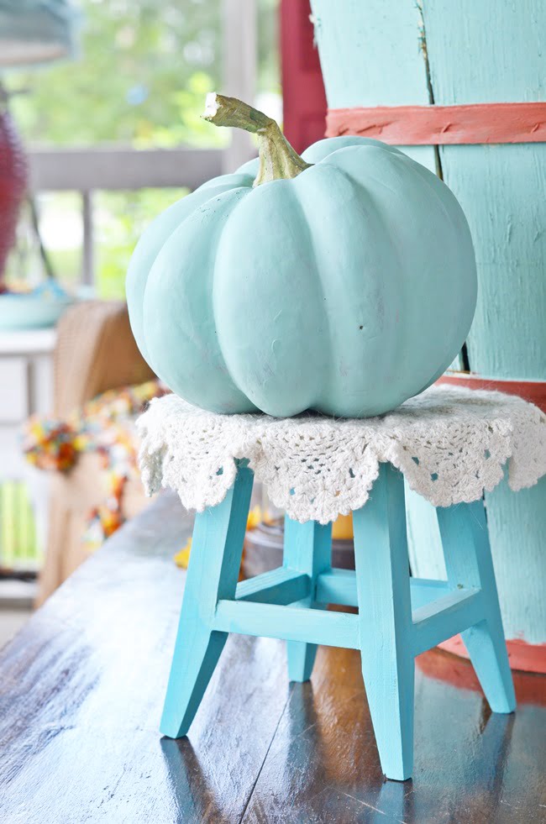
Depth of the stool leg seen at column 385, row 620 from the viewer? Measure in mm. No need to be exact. About 899 millimetres from the camera.
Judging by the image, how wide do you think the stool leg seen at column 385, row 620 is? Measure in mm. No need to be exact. Roughly 31 millimetres.
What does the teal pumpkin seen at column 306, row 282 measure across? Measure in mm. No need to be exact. Around 213 millimetres across.
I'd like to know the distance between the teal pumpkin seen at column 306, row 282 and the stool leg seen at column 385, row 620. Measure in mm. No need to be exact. Roughly 210 millimetres in a straight line.
